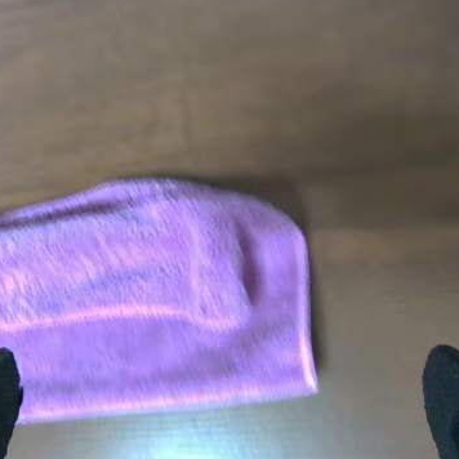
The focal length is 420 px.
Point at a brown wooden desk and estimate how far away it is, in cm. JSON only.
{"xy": [426, 190], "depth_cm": 20.3}
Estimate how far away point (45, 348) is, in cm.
23.1
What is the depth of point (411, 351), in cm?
19.2
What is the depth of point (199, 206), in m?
0.21
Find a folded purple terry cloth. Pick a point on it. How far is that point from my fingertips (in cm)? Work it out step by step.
Where the fingertips would meet: pixel (214, 380), depth ≈ 9.5 cm
Folded purple terry cloth: pixel (65, 306), depth ≈ 22.8 cm
Forward = object depth - fingertip depth = 22.8 - 9.5 = 13.3 cm
Right of the fingertips ≈ -8.2 cm
Down from the fingertips ≈ 0.9 cm
Total distance = √(forward² + right² + down²) = √(13.3² + (-8.2)² + 0.9²) = 15.7 cm
